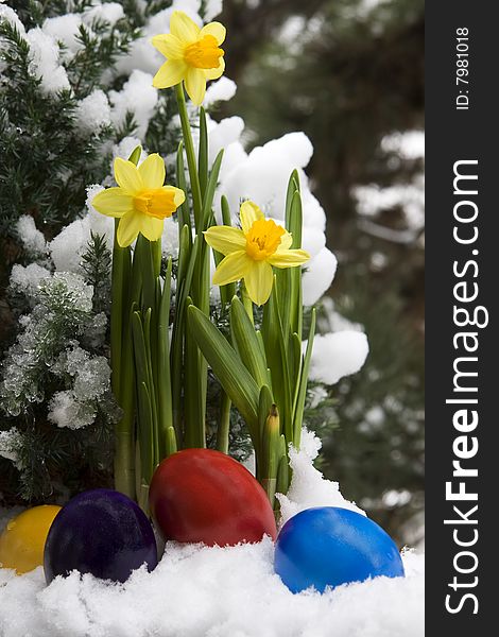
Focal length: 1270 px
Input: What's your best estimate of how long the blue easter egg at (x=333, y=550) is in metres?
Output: Around 0.052 m
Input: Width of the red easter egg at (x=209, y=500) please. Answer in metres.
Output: Around 0.041 m
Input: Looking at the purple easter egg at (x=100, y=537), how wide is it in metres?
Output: Around 0.047 m
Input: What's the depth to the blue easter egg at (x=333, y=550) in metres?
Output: Around 0.538 m
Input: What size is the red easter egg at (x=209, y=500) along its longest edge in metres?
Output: Around 0.058 m
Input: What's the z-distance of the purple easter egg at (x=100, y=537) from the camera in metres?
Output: Around 0.545 m
